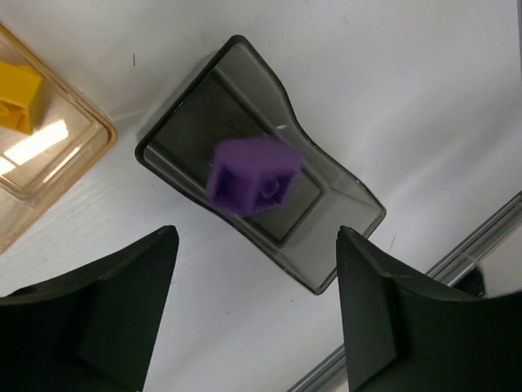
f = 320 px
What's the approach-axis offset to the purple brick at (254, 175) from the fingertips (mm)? 53 millimetres
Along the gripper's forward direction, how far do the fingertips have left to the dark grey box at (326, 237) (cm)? 8.2 centimetres
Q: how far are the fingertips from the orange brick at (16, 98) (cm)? 12.6 centimetres
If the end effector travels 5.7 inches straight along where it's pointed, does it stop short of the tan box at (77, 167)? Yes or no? No
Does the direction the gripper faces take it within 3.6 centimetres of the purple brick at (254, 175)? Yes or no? Yes
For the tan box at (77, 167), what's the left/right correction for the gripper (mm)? 110 millimetres to the left
